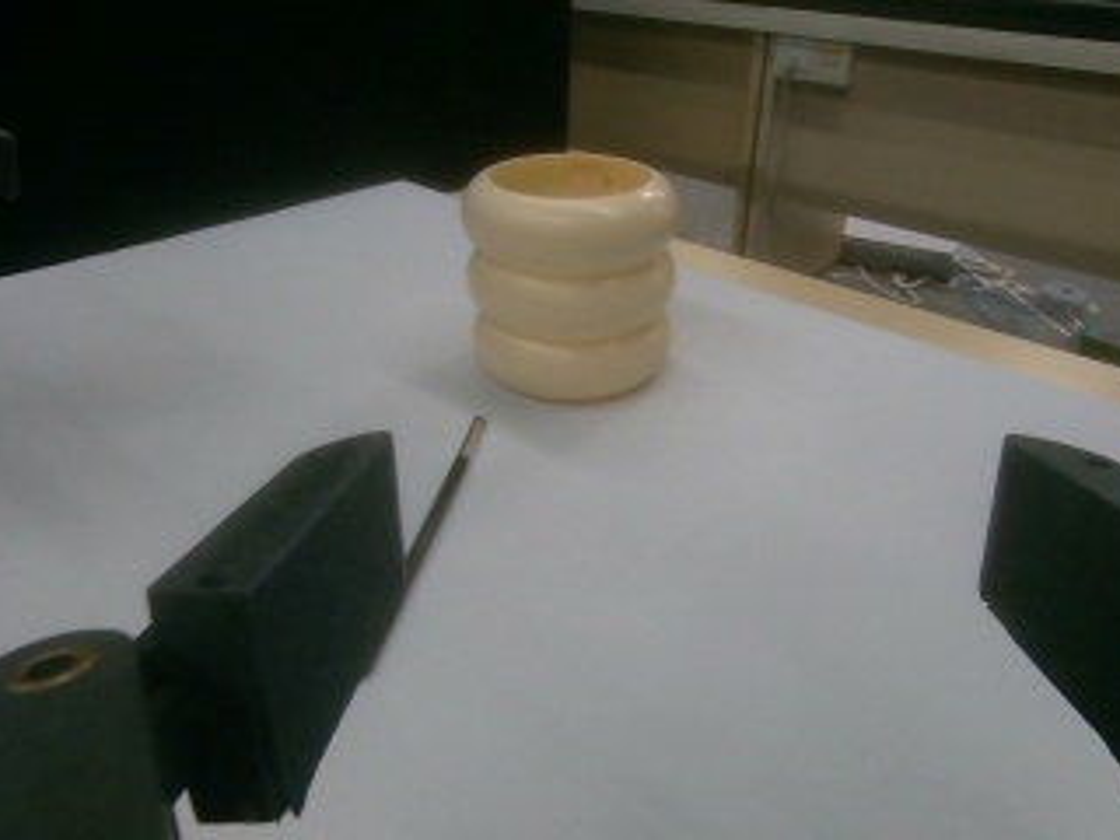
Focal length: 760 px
Q: Let's figure out how wide the cream ribbed holder is.
A) 10cm
B) 6cm
A: A
